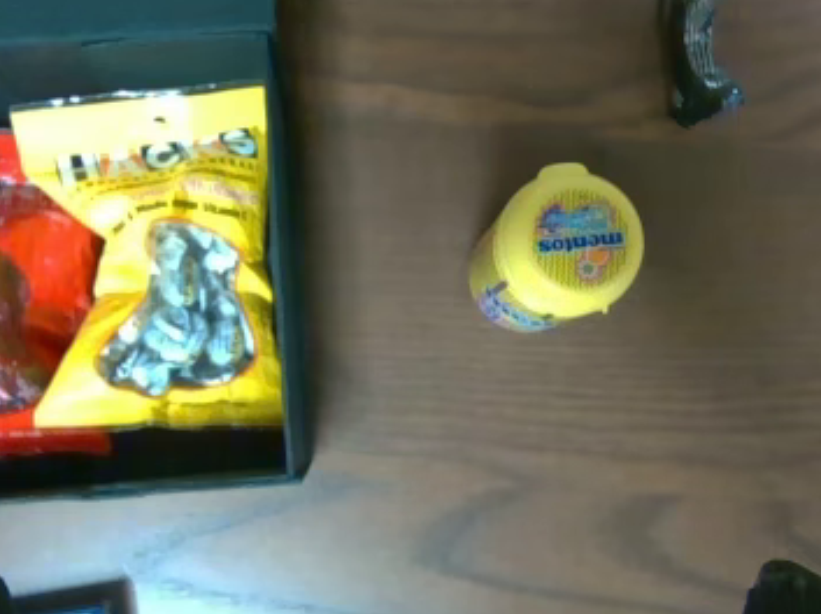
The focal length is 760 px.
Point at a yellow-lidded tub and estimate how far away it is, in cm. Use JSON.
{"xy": [557, 256], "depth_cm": 28.5}
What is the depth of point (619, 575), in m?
0.366
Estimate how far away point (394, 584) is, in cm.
36.2
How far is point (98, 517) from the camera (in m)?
0.361
